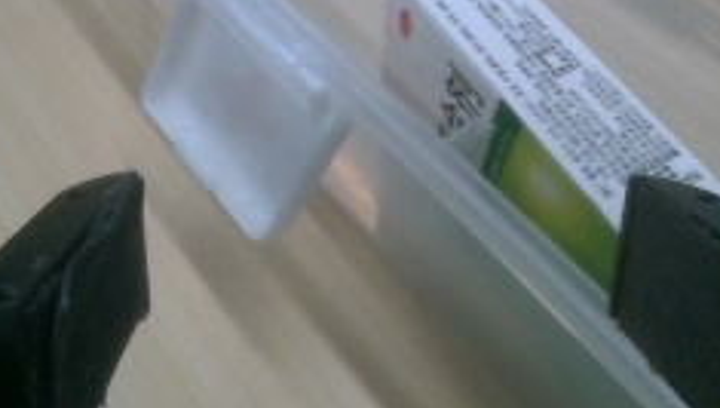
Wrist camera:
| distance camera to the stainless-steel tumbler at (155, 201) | not in frame |
| box visible | yes |
